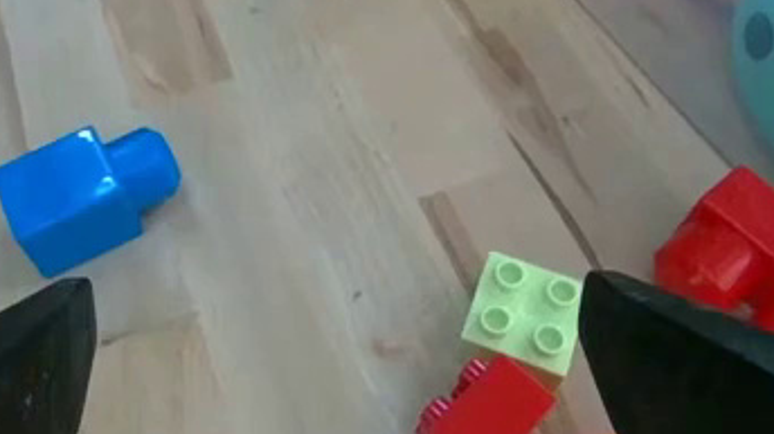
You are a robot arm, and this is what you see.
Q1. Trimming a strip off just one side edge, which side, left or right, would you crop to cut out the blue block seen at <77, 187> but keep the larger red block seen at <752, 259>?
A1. left

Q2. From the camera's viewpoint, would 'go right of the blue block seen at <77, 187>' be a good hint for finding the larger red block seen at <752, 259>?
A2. yes

